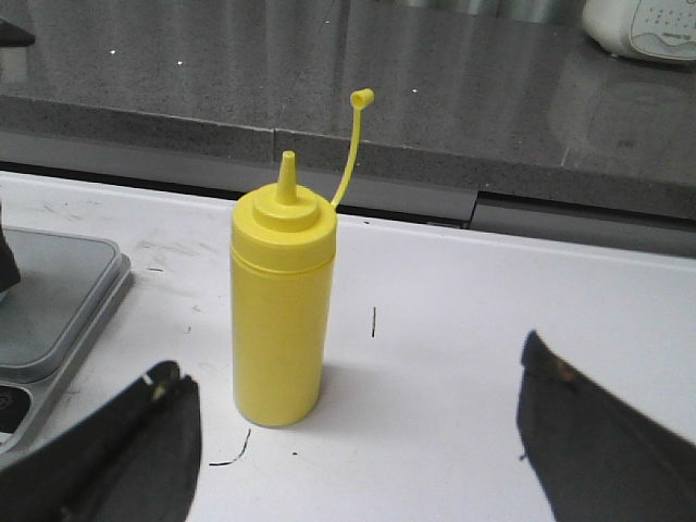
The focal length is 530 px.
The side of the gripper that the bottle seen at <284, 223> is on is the left.
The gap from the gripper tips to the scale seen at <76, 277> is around 0.381m.
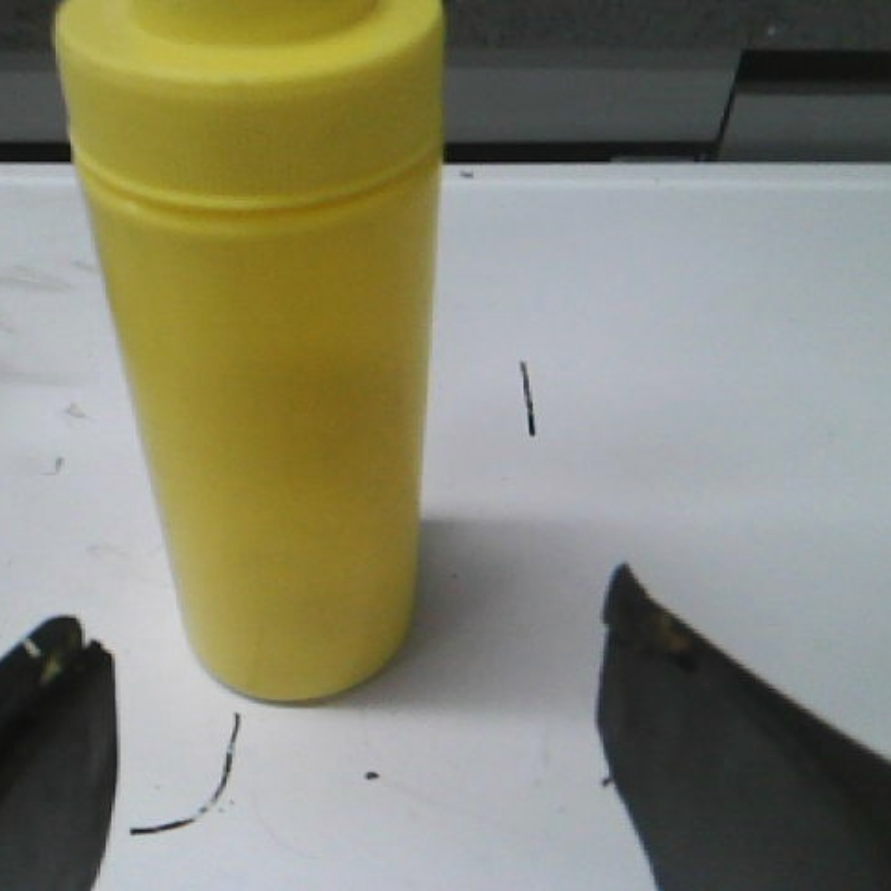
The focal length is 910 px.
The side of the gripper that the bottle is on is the left.
